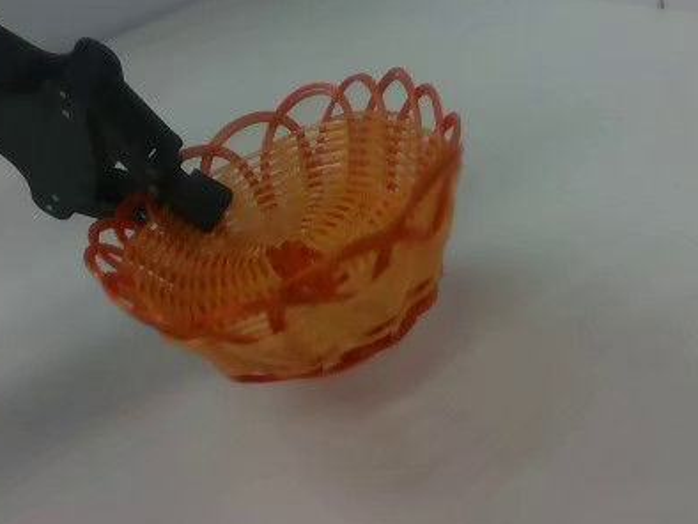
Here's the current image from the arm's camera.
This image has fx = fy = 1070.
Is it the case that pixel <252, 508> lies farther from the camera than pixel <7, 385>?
no
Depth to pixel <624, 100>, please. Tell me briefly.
Maybe 20.7 in.
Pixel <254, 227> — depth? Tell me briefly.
16.1 in or so.
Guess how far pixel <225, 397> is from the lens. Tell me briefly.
Estimated at 15.5 in.
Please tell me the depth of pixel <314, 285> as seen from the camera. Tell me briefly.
About 12.8 in from the camera.
